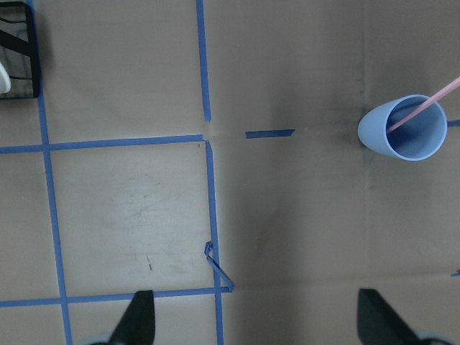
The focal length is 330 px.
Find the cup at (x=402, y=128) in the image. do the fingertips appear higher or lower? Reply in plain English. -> In the image, the fingertips appear lower than the cup at (x=402, y=128).
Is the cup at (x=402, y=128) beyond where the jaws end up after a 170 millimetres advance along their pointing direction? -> Yes
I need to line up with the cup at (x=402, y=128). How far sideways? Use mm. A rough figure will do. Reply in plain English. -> That's 233 millimetres to the right.
